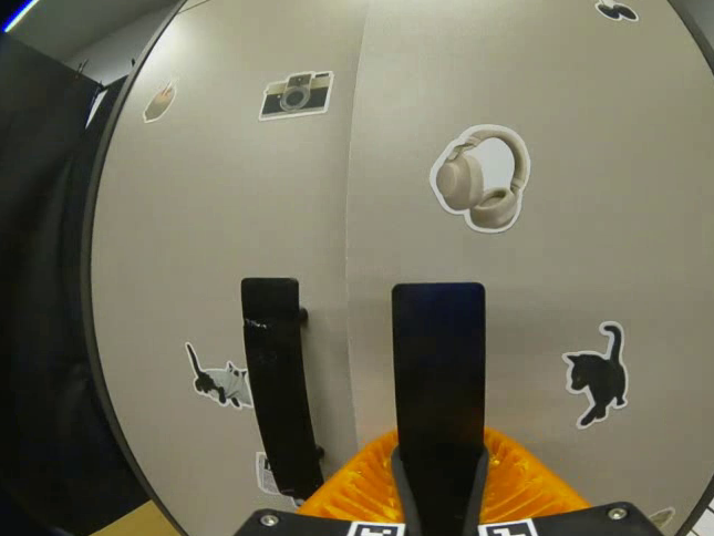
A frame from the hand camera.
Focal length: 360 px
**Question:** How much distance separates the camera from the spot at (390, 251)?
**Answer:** 6.8 inches.

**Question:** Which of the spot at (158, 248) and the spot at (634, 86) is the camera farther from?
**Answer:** The spot at (158, 248).

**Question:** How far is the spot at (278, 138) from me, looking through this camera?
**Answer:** 8.2 inches.

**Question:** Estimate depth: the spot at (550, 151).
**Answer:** 6.1 inches.

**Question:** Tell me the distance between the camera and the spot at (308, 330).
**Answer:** 7.8 inches.

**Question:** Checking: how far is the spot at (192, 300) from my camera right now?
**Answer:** 8.6 inches.

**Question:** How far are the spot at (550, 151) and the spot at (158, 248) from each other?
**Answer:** 10.3 inches.

